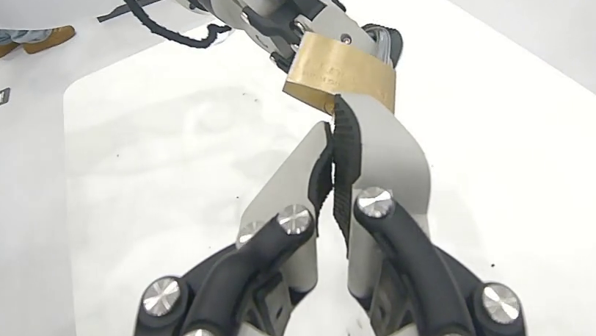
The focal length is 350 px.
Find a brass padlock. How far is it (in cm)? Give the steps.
Position in the image: (325, 68)
Opposite edges: (293, 61), (394, 101)
Apparent size = √((394 − 293)² + (101 − 61)²) = 109 px
Physical size ≈ 5.3 cm
Depth = focal length × physical size / apparent size = 350 × 5.3 / 109 = 17.0 cm
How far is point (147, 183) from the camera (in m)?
0.409
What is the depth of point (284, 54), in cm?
22.2
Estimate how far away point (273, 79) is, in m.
0.497
